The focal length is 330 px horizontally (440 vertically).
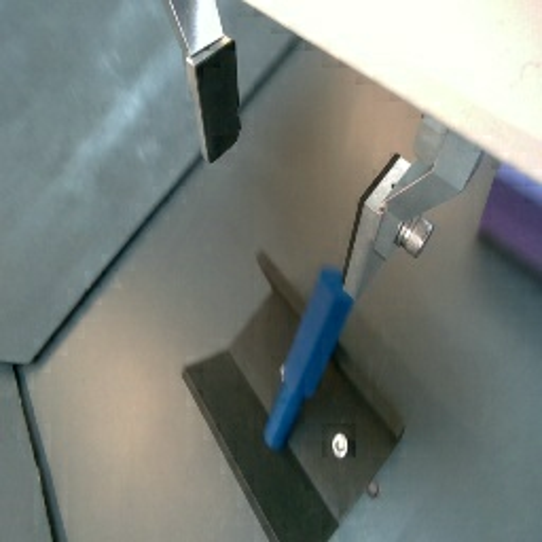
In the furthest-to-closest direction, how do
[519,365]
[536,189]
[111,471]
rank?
[111,471]
[519,365]
[536,189]

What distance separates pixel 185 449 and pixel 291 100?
26.1 cm

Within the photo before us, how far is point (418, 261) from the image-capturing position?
24.2cm

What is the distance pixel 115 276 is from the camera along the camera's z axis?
33.4 cm

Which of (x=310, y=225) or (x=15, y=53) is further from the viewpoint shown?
(x=15, y=53)

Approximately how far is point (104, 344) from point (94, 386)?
0.03 metres

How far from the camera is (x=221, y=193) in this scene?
32.3cm

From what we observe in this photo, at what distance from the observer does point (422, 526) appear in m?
0.19

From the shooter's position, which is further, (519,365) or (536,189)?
(519,365)

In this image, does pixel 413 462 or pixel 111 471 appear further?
pixel 111 471

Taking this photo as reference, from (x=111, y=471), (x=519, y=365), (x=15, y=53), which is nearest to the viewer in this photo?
(x=519, y=365)

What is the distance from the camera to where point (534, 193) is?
0.18 metres

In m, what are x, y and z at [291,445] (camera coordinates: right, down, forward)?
(0.018, 0.089, 0.223)

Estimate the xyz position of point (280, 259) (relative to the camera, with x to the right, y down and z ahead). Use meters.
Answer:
(0.013, -0.007, 0.279)

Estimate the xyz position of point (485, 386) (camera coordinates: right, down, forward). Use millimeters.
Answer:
(137, 54, 204)

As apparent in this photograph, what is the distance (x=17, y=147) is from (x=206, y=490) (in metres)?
0.29

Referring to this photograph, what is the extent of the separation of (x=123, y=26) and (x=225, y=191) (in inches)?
6.11

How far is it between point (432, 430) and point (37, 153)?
37.4cm

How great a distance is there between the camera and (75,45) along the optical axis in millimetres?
310

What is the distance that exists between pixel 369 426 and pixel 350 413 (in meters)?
0.01

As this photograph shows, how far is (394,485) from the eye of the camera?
0.665 feet

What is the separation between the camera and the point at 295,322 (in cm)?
25.0

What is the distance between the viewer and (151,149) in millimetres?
332
